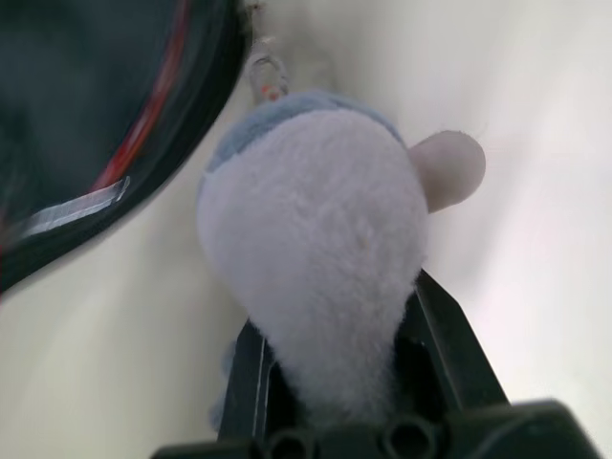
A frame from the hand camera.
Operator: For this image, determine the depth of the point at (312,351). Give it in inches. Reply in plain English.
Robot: The point at (312,351) sits about 2.3 inches away.
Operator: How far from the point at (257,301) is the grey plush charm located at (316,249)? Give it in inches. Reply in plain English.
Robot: It's about 0.5 inches.
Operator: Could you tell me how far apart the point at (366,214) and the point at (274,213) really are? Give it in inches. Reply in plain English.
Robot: ~0.6 inches
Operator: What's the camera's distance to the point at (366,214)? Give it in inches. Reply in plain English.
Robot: Approximately 2.4 inches.
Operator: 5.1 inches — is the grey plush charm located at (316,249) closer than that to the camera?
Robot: Yes
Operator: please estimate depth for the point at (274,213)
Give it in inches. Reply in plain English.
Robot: Somewhere near 2.4 inches.
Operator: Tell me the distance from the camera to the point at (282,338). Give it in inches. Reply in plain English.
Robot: 2.4 inches.
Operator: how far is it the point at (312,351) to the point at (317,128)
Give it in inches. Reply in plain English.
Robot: Approximately 1.5 inches.
